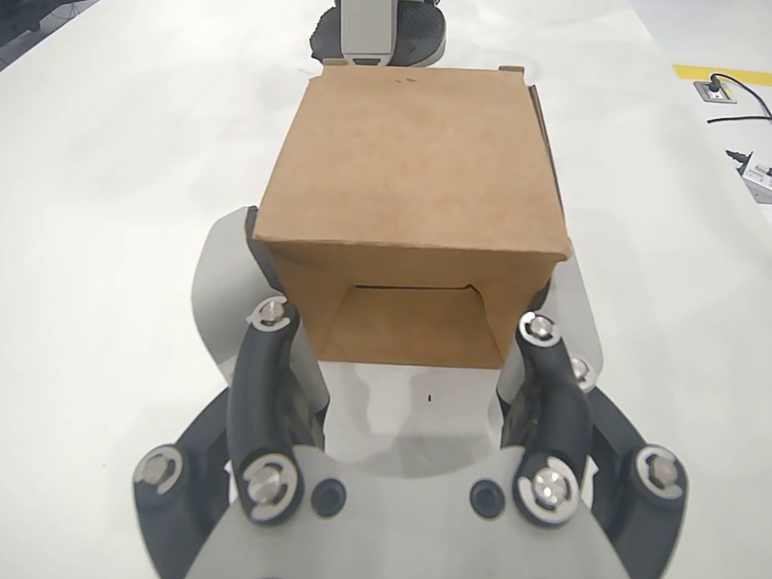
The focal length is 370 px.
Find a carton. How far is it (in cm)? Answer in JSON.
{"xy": [412, 184], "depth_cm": 10.1}
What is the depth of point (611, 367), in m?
0.152
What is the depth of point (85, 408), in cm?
14.1
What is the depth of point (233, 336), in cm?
9.0
